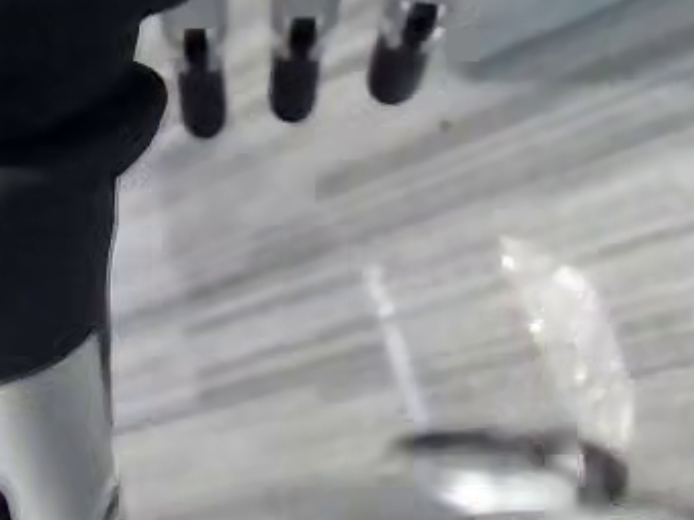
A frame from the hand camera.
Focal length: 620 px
The z-distance from the camera to the spot at [676, 52] is 0.59 metres.
The z-distance from the camera to the spot at [478, 263] is 0.64 metres.
The z-distance from the camera to the spot at [478, 381] is 0.63 metres.
